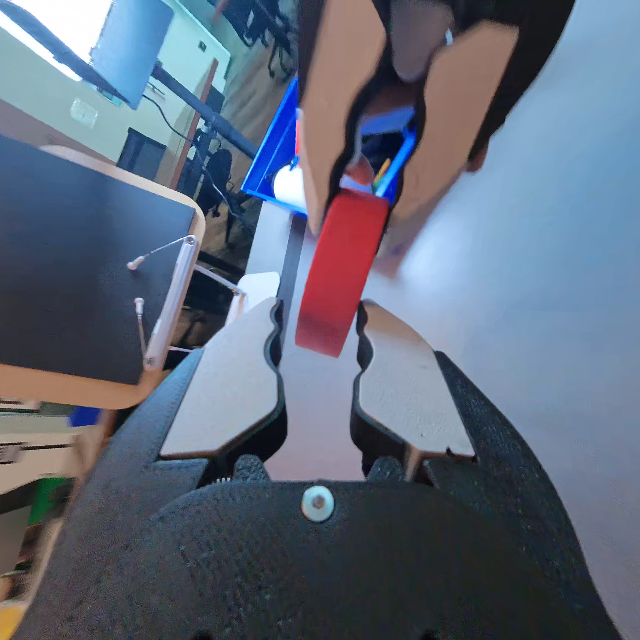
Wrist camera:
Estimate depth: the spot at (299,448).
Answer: 0.36 m
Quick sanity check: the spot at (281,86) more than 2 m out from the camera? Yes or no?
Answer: yes
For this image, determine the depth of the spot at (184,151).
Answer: 1.53 m
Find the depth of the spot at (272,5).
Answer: 2.59 m
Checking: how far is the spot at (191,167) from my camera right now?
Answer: 1.68 m
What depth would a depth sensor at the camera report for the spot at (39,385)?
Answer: 0.35 m
